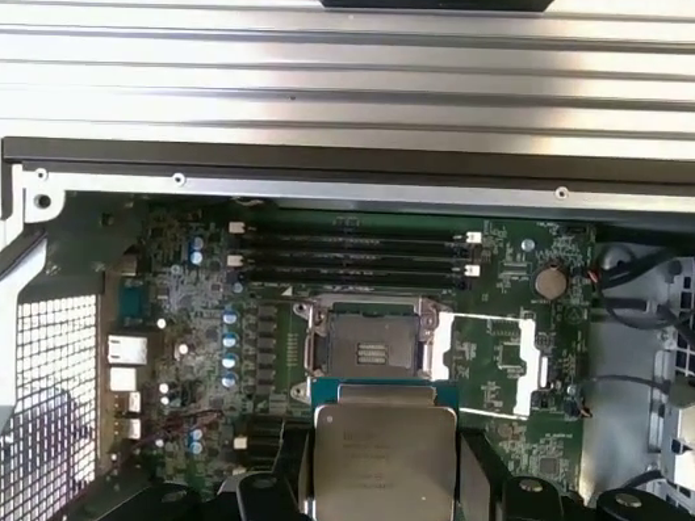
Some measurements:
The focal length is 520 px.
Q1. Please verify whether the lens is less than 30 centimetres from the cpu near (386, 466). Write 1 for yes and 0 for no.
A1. 1

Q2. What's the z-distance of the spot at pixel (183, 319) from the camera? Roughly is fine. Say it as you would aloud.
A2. thirty-four centimetres

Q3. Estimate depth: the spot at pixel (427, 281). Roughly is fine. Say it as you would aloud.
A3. thirty-four centimetres

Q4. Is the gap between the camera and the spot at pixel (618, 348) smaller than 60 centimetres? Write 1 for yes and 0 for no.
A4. 1

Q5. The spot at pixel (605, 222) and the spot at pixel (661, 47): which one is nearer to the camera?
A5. the spot at pixel (661, 47)

